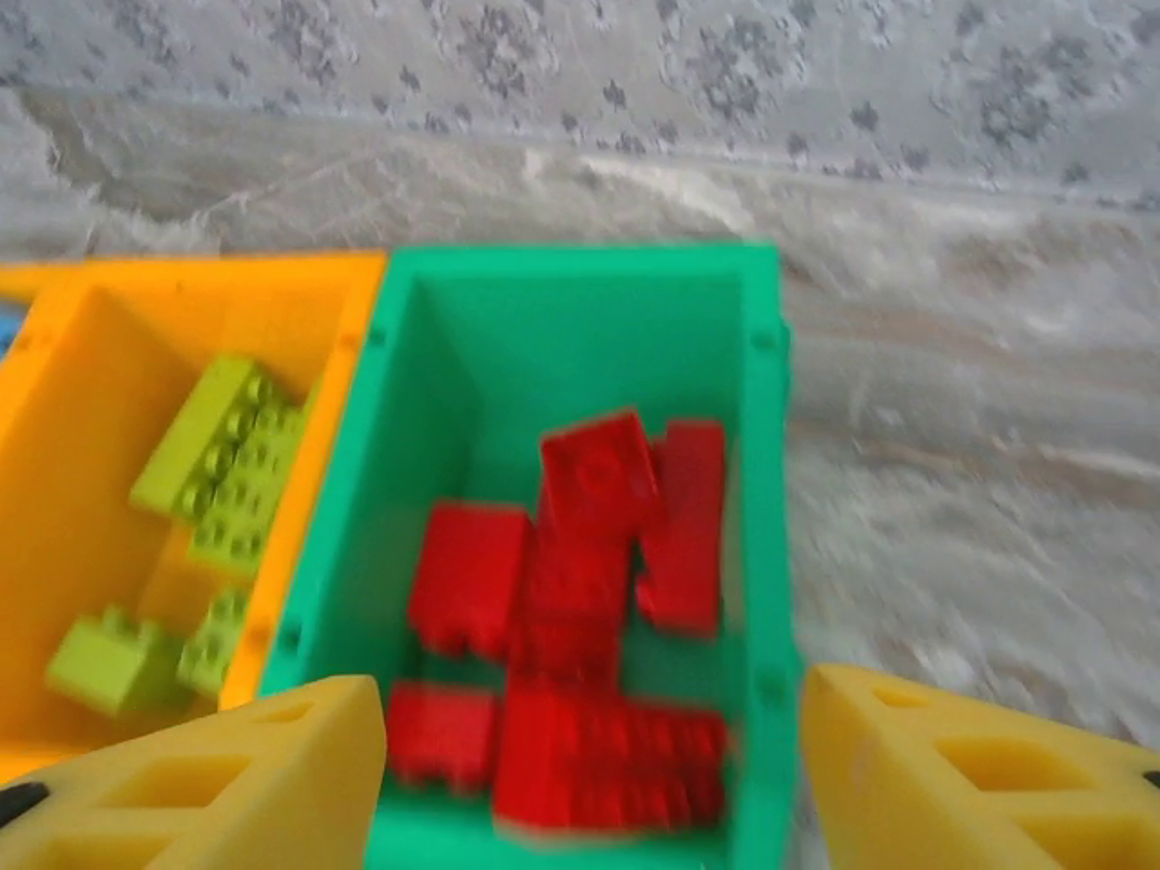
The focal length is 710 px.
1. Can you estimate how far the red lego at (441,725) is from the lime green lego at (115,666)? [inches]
around 4.4 in
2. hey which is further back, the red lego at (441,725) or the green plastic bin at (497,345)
the green plastic bin
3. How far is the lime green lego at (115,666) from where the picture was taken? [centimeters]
around 22.2 cm
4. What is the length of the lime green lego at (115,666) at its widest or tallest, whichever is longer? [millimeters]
around 44 mm
